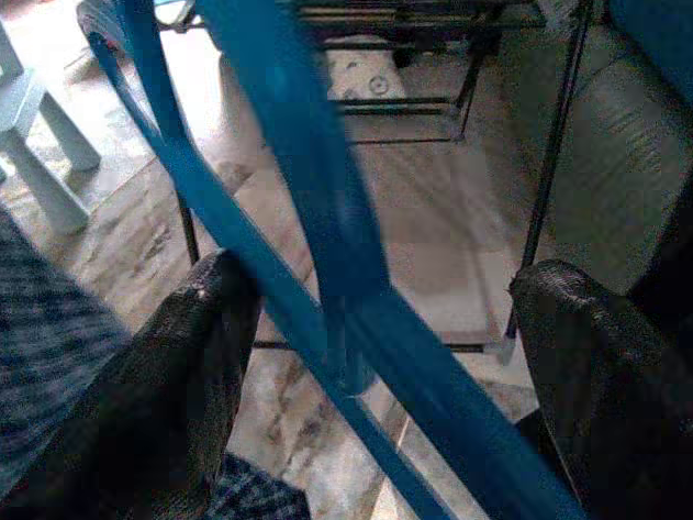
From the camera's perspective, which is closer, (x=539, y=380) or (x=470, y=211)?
(x=539, y=380)

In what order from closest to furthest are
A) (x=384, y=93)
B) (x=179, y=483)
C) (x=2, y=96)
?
(x=179, y=483), (x=2, y=96), (x=384, y=93)

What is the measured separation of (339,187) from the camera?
0.063 metres

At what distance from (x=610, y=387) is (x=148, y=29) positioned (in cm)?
10.9

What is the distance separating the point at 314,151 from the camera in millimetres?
62

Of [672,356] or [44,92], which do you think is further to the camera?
[44,92]

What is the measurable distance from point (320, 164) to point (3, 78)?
1154 mm

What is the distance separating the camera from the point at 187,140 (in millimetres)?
112

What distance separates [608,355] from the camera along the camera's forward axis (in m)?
0.066

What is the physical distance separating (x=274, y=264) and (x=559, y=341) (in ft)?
0.189

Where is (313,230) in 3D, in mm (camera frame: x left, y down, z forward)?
(5, -4, 65)

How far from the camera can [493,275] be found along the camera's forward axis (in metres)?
0.896

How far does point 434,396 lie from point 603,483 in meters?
0.029

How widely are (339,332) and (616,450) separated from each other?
0.147 ft

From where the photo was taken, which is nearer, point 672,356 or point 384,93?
point 672,356

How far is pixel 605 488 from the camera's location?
0.068m

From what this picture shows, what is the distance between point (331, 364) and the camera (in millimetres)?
89

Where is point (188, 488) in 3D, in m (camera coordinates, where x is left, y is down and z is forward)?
(0.022, 0.032, 0.063)

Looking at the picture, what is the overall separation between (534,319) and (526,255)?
2.141 feet

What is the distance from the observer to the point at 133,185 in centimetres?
101.8

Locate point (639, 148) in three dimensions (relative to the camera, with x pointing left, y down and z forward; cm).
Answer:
(-40.3, -15.3, 60.9)

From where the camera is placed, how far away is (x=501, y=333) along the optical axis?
2.702ft

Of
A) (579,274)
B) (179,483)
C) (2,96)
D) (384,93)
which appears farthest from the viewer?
(384,93)
